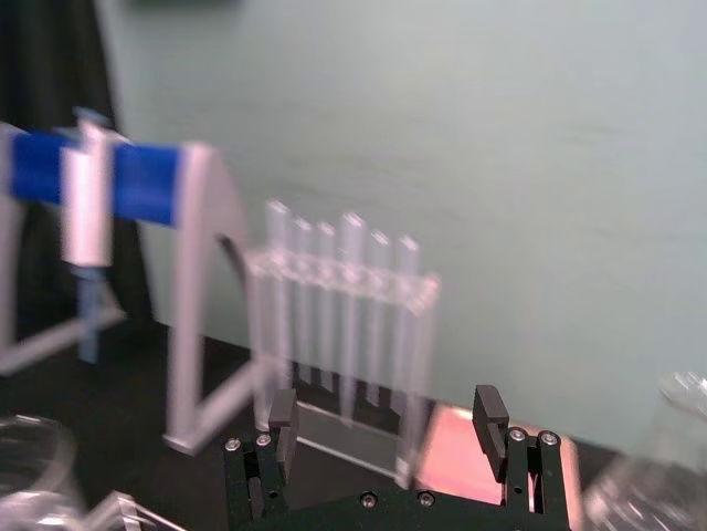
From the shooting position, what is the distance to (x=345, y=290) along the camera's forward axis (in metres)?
0.344

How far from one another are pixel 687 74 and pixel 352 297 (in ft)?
1.711

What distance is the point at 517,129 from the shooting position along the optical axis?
62.3 centimetres

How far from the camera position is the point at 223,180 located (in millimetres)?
386

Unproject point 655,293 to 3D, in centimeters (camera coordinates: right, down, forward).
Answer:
(44.3, 4.0, 63.0)

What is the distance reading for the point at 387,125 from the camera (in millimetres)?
694

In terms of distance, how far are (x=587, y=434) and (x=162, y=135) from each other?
38.17 inches

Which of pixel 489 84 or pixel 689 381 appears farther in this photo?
pixel 489 84

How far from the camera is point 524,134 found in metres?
0.621

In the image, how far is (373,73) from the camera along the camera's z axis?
26.64 inches

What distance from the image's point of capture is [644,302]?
2.098ft

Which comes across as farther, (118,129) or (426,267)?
(118,129)

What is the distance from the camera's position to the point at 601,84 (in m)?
0.569

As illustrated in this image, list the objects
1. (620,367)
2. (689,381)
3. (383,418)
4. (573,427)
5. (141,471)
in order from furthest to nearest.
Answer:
1. (573,427)
2. (620,367)
3. (383,418)
4. (141,471)
5. (689,381)

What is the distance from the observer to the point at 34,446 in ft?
0.938

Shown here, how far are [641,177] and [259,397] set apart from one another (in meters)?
0.568

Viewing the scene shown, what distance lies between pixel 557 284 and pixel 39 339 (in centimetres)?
73.5

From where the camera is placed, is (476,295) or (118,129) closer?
(476,295)

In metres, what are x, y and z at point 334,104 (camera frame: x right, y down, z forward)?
(-0.030, -0.267, 0.716)

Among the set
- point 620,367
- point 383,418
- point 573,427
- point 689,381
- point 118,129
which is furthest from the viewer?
point 118,129

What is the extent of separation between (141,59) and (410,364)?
2.671ft

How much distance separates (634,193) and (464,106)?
26.5 cm

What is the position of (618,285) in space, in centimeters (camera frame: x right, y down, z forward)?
(39.6, 2.9, 64.4)
